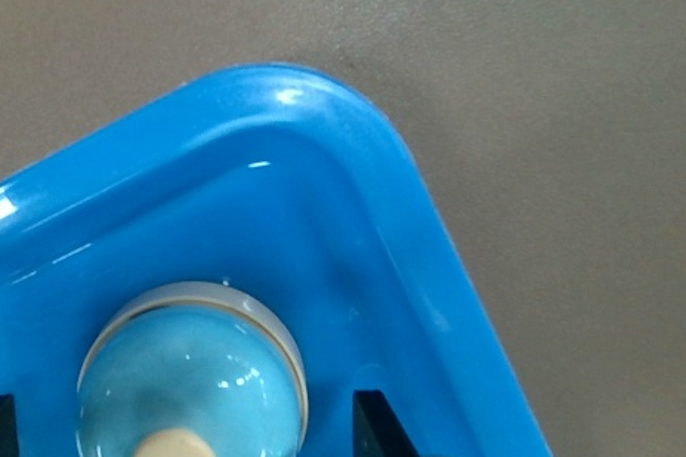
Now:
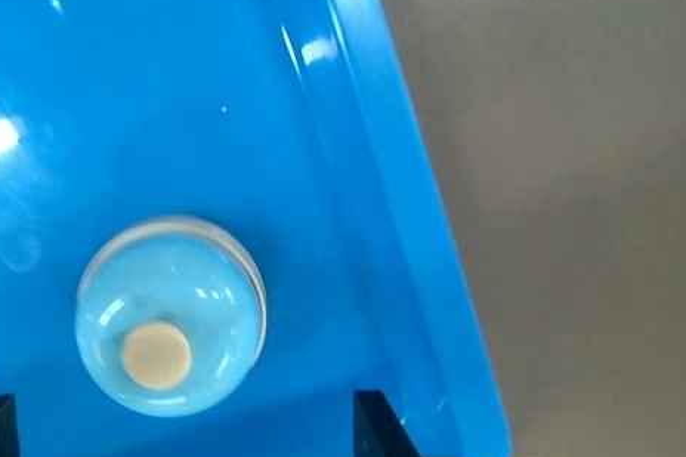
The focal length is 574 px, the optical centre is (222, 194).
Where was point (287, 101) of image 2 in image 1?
hidden
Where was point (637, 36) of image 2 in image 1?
out of view
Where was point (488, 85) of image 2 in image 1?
[623, 384]
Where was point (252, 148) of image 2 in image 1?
out of view
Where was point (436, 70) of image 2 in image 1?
[561, 375]
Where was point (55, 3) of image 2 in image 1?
hidden
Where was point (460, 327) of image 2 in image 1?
out of view
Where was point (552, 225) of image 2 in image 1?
out of view
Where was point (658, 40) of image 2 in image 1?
out of view
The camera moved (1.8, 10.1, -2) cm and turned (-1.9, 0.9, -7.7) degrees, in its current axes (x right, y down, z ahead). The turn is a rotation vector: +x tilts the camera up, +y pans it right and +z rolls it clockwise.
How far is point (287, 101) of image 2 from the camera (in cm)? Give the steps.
Match in image 1: hidden, so can't triangulate
Depth ≈ 19.1 cm
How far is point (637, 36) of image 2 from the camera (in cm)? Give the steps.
Match in image 1: out of view, so can't triangulate
Depth ≈ 18.4 cm
